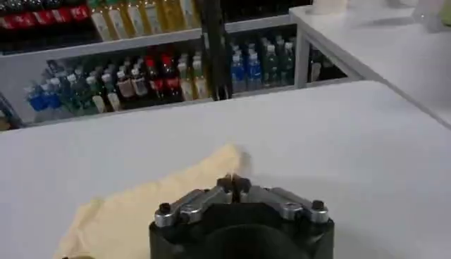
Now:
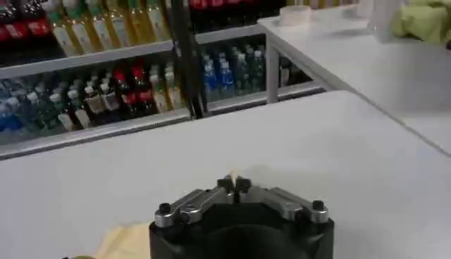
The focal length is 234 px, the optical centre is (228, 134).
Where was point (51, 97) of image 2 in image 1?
[87, 79]
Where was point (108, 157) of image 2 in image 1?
[120, 132]
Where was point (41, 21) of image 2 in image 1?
[82, 7]
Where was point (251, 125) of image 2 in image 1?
[264, 111]
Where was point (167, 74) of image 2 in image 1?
[195, 63]
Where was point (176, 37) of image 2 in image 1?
[205, 25]
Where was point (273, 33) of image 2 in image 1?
[304, 23]
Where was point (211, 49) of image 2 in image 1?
[240, 39]
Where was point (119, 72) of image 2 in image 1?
[149, 58]
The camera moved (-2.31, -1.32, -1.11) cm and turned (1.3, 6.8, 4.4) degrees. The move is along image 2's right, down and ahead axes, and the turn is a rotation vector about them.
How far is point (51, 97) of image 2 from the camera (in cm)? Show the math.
In image 1: (87, 79)
Lens distortion: small
Without the rotation = (87, 79) rotated by (-1.3, -6.8, -4.4) degrees = (43, 93)
Disparity in x = 43 - 51 = -8 px, too small to triangulate
Depth: about 99.3 cm
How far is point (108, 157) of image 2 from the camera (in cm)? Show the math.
In image 1: (120, 132)
Lens distortion: small
Without the rotation = (120, 132) rotated by (-1.3, -6.8, -4.4) degrees = (85, 147)
Disparity in x = 85 - 108 = -23 px
Pixels from centre = 85 - 228 = -143 px
Depth = (focal length * move right - pixels from centre * move ahead) / disparity = (234 * (-2.31) - (-143) * (-1.11)) / (-23) = (-540.54 - 158.73) / (-23) = -699.27 / (-23) = 30.4 cm
